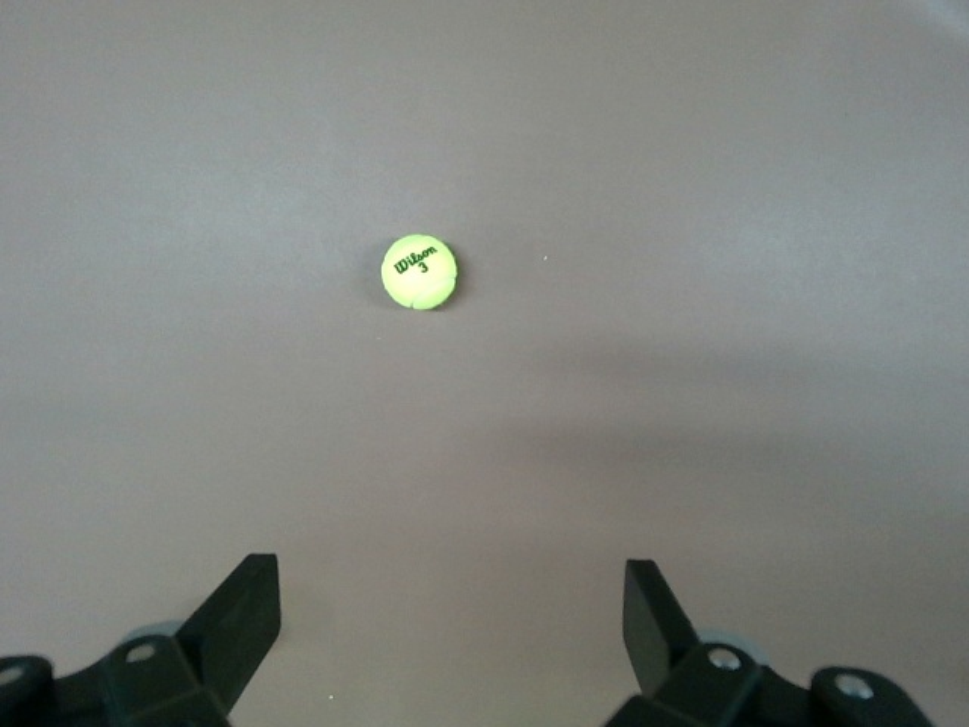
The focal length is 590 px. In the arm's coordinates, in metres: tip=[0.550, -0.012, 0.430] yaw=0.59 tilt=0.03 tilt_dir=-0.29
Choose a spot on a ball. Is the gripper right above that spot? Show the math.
Ball: at (418, 271)
Going straight down, the gripper lands at: (471, 384)
Offset right in the image ≈ -0.044 m
Offset up in the image ≈ 0.111 m
Image right, in the arm's axes = (cos(yaw), sin(yaw)) = (cos(0.59), sin(0.59)) = (0.831, 0.556)
Image up, in the arm's axes = (-sin(yaw), cos(yaw)) = (-0.556, 0.831)
Move = offset right × image right + offset up × image up = -0.044 × (0.831, 0.556) + 0.111 × (-0.556, 0.831) = (-0.098, 0.068) m
Goal = tip + move = (0.550, -0.012) + (-0.098, 0.068) = (0.452, 0.056) m
Distance to move = √((-0.098)² + 0.068²) = 0.119 m
Lined up (within 0.02 m)? 0.119 ≥ 0.02, so no
